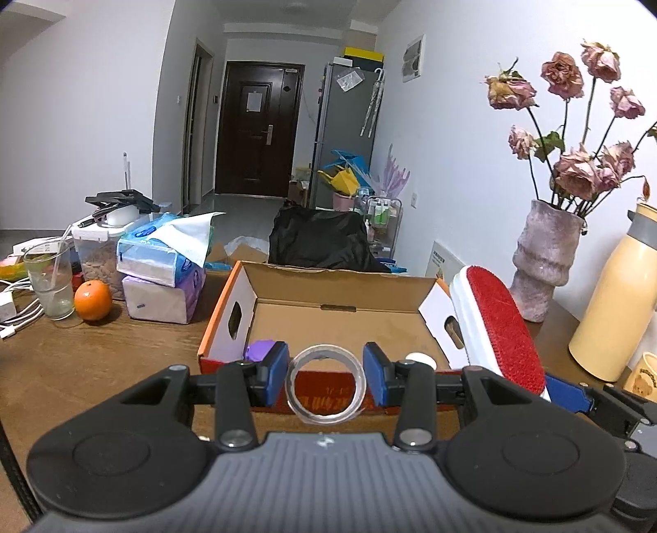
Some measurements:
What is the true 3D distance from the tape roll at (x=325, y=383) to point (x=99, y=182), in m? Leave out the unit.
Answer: 2.92
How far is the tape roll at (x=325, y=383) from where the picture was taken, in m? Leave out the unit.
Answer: 0.27
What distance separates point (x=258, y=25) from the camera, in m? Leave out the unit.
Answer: 3.21
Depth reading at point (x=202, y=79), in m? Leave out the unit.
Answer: 3.16
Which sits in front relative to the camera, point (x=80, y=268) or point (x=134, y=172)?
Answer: point (x=80, y=268)
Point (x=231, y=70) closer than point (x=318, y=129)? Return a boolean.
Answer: False
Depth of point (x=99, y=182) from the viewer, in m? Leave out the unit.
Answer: 2.12
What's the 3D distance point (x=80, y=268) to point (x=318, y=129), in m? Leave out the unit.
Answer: 2.71
